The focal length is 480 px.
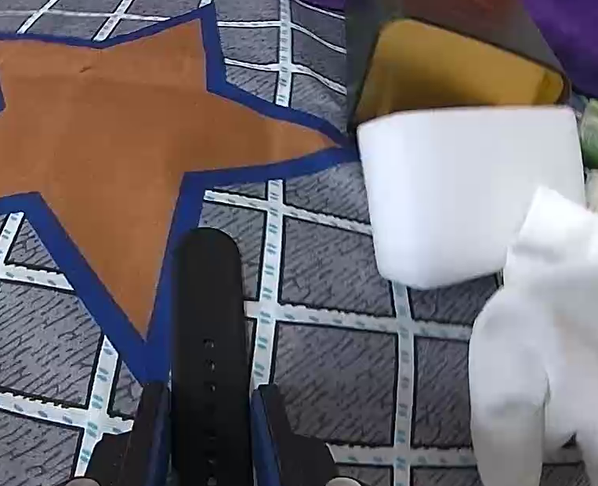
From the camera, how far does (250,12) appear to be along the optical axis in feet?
0.769

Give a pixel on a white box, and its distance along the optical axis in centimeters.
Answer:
(468,188), 13.3 centimeters

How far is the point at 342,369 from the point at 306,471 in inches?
2.16

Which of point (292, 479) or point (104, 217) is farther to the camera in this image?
point (104, 217)

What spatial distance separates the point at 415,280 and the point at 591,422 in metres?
0.068

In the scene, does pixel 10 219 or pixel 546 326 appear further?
pixel 10 219

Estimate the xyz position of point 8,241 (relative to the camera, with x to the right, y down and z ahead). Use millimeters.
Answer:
(-92, -2, 133)

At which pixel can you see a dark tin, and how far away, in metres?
[444,23], 0.150 metres

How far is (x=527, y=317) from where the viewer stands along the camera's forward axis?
0.118 meters

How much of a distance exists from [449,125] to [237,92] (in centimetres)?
9.6

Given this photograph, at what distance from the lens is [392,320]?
14.7 centimetres

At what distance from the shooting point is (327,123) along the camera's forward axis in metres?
0.194

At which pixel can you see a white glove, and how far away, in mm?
(562,329), 114 mm

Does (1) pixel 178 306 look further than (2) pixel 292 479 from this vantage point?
Yes

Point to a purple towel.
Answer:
(585, 8)

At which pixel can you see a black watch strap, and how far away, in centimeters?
(209,298), 13.3 centimeters

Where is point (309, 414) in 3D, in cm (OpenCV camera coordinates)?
(0.4, 4.6, 12.6)

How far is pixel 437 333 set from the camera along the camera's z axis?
5.84 inches

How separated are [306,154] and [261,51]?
2.62 inches

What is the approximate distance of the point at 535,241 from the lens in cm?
12.1

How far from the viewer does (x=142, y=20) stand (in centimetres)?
21.6

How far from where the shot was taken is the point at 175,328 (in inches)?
4.93
